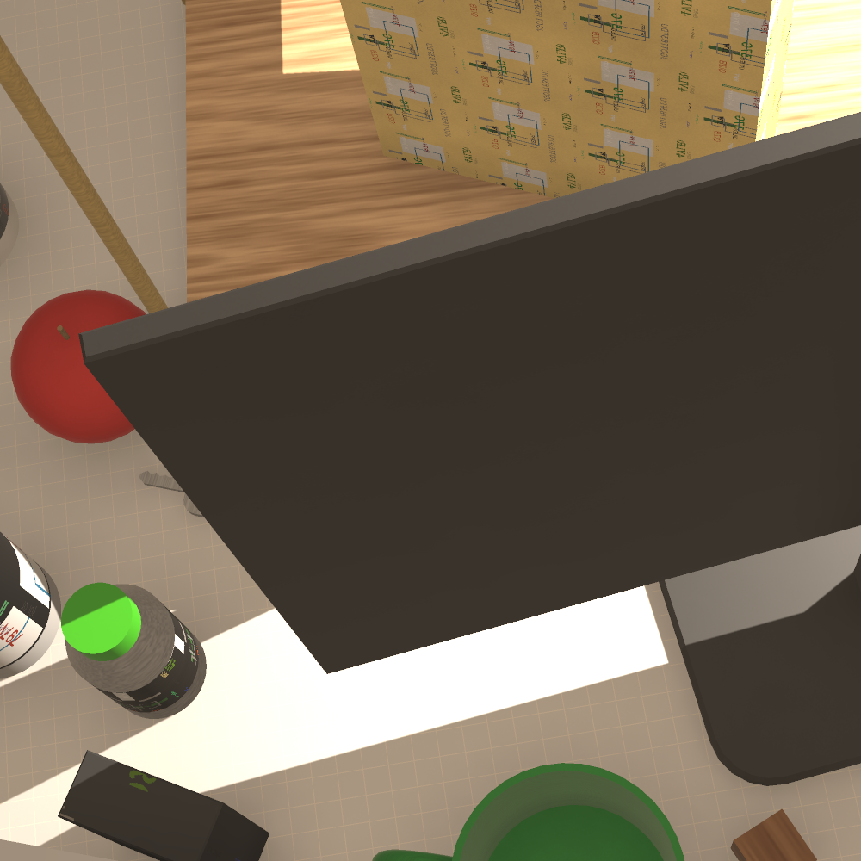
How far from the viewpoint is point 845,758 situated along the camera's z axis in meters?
0.701

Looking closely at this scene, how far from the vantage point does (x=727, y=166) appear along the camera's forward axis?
1.247ft

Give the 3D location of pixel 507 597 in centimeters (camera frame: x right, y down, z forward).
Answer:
(3.0, 6.5, 64.0)

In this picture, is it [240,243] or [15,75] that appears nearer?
[15,75]

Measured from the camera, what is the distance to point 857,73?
822mm

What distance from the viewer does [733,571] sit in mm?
737

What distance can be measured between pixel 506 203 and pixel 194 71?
7.35 inches

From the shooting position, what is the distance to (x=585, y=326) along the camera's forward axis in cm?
43.2

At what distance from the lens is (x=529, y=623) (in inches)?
29.51

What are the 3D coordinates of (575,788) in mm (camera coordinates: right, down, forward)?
(59, 145, 672)

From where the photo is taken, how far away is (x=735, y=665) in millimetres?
721

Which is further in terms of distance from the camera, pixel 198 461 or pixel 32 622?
pixel 32 622

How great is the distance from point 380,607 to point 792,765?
0.211 m

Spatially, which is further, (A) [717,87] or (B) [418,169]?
(B) [418,169]

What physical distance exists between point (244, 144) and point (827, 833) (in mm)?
440

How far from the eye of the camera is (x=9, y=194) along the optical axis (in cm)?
86.7

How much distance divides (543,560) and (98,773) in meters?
0.202
